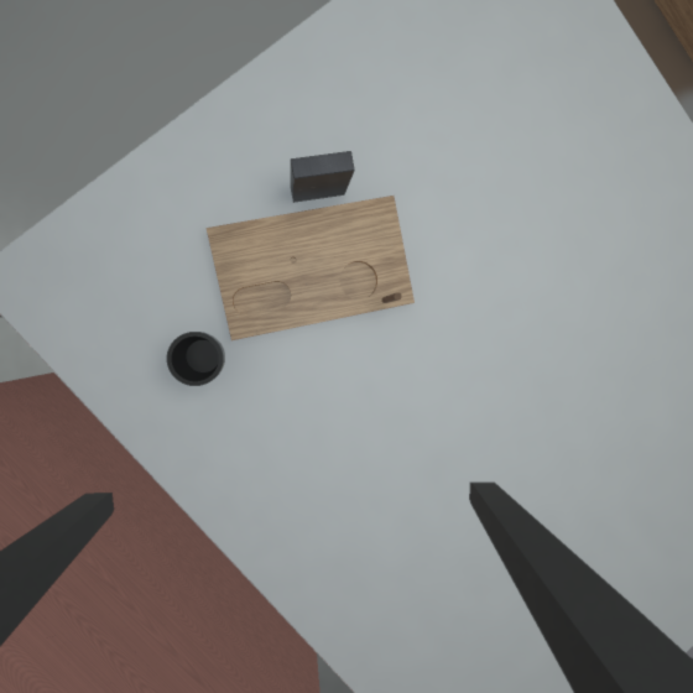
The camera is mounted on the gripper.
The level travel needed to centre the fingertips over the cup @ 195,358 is 9.1 centimetres.
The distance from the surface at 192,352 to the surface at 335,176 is 22.5 centimetres.
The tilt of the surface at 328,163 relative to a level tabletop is 0°.
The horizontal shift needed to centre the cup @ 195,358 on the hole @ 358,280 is 18.0 centimetres.
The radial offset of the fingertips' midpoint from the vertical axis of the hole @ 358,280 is 12.2 centimetres.
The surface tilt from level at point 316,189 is 90°.
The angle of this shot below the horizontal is 82°.
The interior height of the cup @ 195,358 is 3.8 centimetres.
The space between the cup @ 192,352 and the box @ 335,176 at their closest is 15.9 centimetres.
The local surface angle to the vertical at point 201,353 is 90°.
